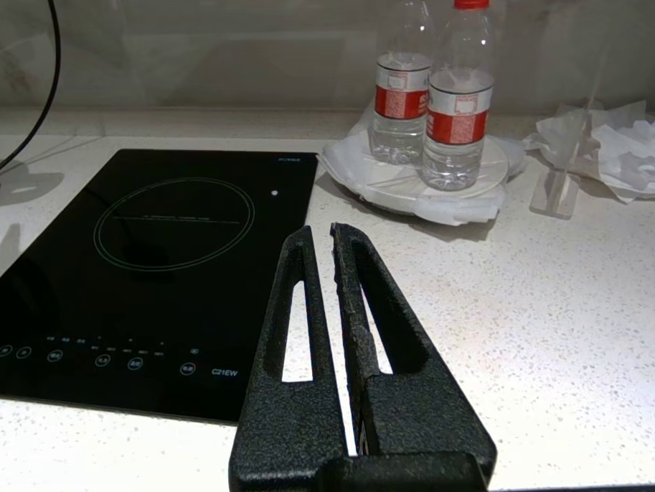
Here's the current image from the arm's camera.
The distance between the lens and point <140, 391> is 0.357 m.
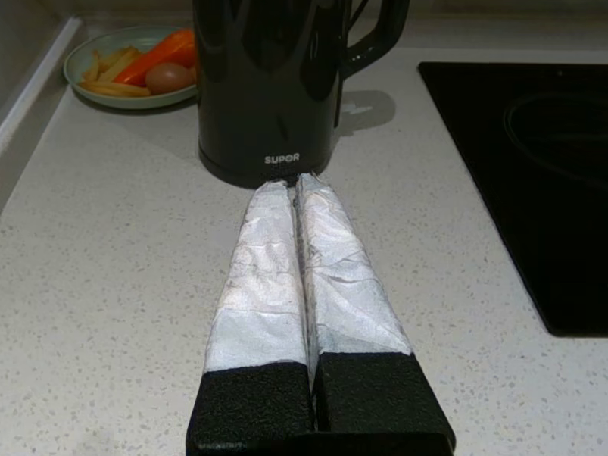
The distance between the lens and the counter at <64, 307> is 0.363 m.
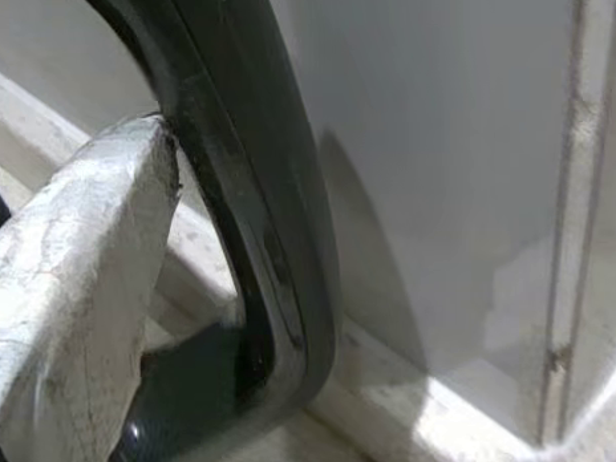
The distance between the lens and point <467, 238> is 0.166 m.
